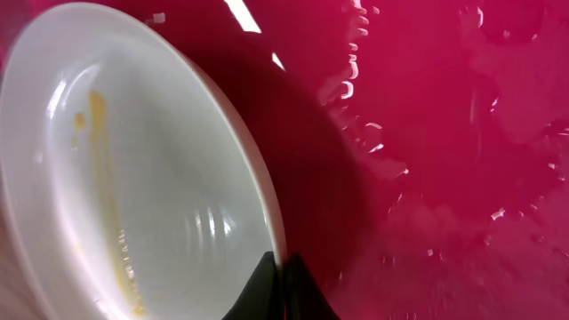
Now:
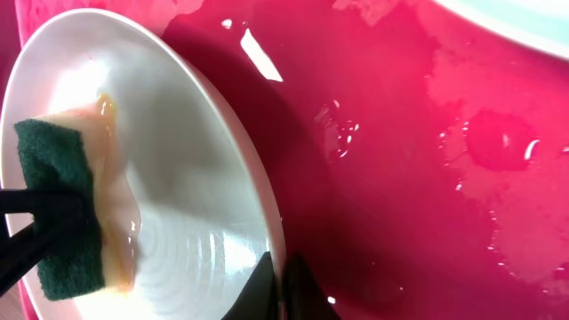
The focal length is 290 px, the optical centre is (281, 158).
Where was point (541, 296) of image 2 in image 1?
[528, 154]
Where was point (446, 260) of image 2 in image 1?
[452, 132]
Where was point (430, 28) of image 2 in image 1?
out of view
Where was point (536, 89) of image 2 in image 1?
out of view
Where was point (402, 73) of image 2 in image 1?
out of view
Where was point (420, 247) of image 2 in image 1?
[429, 123]
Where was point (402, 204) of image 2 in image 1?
[417, 84]
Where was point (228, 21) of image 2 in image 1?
out of view
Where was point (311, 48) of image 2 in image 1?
out of view
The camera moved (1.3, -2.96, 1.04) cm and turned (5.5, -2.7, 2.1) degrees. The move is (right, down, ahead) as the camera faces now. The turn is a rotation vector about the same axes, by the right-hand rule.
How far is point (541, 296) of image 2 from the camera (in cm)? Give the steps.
In image 1: (528, 154)
Lens distortion: small
Corrected for the turn = (528, 154) rotated by (-5.5, 2.7, -2.1) degrees = (553, 173)
Parallax in y = 173 - 296 = -123 px
Pixels from centre = 173 - 158 = 15 px
Depth = (focal length × move down - pixels from centre × move ahead) / parallax = (290 × (-2.96) - 15 × 1.04) / (-123) = (-858.4 - 15.6) / (-123) = -874 / (-123) = 7.1 cm
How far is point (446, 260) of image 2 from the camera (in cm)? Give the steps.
In image 1: (452, 132)
Lens distortion: small
Corrected for the turn = (452, 132) rotated by (-5.5, 2.7, -2.1) degrees = (469, 153)
Parallax in y = 153 - 260 = -107 px
Pixels from centre = 153 - 158 = -5 px
Depth = (focal length × move down - pixels from centre × move ahead) / parallax = (290 × (-2.96) - (-5) × 1.04) / (-107) = (-858.4 - (-5.2)) / (-107) = -853.2 / (-107) = 8.0 cm
